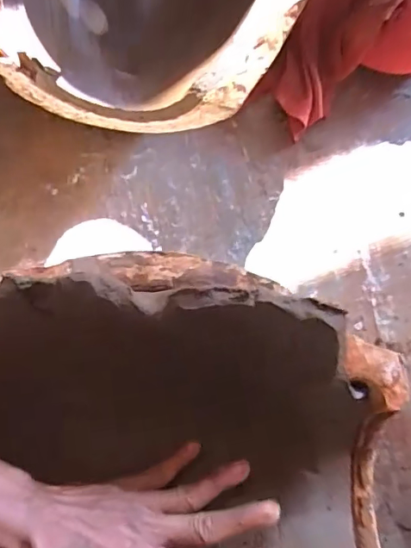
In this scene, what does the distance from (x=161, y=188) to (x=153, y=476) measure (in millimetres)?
274

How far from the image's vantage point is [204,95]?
15.60 inches

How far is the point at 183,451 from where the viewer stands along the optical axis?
15.42 inches

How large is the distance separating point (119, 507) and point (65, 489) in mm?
44

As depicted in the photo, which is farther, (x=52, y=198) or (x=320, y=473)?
(x=52, y=198)

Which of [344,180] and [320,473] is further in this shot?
[344,180]

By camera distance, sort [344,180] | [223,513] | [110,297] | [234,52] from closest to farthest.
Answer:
1. [110,297]
2. [223,513]
3. [234,52]
4. [344,180]

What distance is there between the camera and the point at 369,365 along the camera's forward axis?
339 millimetres

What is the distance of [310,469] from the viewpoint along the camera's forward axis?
376 mm

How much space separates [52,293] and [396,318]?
0.35 meters

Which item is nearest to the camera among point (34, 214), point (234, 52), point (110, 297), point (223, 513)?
point (110, 297)

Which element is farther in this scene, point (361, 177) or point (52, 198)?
point (361, 177)

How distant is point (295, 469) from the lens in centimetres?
37.8

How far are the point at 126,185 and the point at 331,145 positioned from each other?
0.22 m

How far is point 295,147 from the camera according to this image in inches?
20.76

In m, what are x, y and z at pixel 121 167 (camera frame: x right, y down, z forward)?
(-0.088, -0.109, 0.498)

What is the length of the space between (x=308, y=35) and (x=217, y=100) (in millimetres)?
180

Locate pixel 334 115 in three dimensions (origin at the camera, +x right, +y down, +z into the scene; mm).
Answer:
(131, -165, 536)

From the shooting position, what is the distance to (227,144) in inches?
20.87

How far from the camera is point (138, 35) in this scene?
1.882 ft

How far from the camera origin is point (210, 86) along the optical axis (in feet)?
1.31

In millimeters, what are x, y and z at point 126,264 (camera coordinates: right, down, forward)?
(-56, -6, 334)

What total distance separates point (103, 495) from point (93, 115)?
13.09 inches
